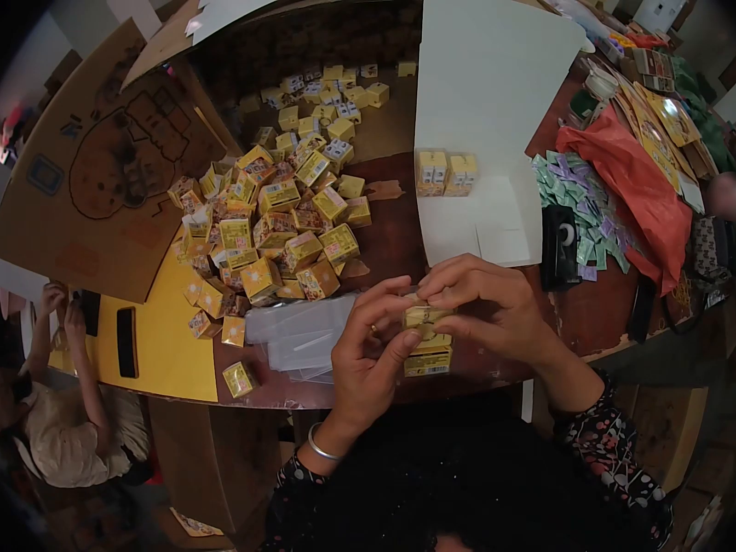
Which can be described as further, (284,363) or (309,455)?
(284,363)

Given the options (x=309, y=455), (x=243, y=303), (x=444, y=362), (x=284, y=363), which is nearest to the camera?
(x=444, y=362)

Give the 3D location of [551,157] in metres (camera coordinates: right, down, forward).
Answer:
(0.410, -0.273, 0.497)

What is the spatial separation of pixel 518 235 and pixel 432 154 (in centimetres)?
21.8

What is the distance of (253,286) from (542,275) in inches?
19.18

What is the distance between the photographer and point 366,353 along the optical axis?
0.280 meters

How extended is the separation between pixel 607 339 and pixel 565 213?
275 millimetres

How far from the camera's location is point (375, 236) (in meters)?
0.495

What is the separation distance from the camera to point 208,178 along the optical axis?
18.11 inches

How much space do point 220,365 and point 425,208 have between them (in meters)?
0.472

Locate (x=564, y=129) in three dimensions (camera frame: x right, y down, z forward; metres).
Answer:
(0.436, -0.334, 0.455)

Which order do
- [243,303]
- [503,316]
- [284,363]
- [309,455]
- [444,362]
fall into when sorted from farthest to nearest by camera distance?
1. [243,303]
2. [284,363]
3. [309,455]
4. [444,362]
5. [503,316]

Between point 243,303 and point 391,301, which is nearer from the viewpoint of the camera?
point 391,301

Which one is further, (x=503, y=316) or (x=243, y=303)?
(x=243, y=303)

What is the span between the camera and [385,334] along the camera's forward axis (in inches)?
11.56

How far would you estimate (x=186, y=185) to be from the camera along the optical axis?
1.417 feet

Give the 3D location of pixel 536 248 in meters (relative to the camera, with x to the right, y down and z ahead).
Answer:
(0.291, -0.050, 0.425)

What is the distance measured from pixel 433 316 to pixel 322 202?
0.241 m

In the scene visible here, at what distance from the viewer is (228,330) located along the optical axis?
43.3cm

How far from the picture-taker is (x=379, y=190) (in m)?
0.512

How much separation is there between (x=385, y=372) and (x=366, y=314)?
5.6 cm

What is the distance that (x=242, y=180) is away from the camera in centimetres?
34.1

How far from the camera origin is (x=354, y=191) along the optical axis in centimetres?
46.8
